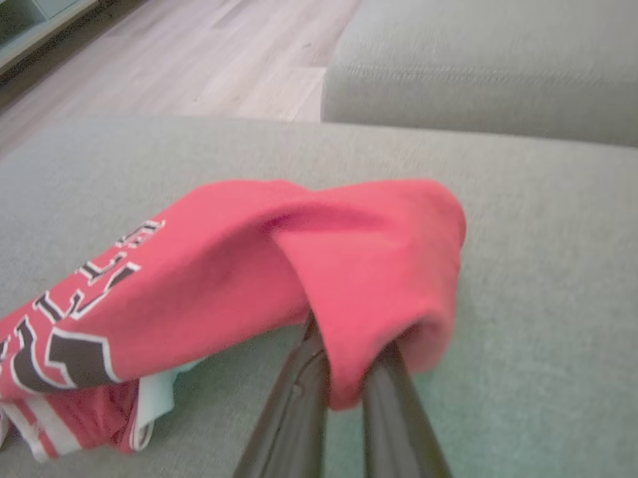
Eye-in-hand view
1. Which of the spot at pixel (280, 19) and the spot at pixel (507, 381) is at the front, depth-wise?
the spot at pixel (507, 381)
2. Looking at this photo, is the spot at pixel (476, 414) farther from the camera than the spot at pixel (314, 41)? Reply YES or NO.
NO
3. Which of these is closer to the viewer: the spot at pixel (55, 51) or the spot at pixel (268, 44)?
the spot at pixel (268, 44)
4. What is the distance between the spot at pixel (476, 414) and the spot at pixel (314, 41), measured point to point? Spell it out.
one hundred thirty-nine centimetres
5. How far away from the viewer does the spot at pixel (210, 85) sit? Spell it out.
one hundred twenty-four centimetres
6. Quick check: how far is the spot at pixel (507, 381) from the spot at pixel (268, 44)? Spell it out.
one hundred forty-seven centimetres
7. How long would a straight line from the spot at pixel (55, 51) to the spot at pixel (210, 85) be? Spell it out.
one hundred thirty-five centimetres
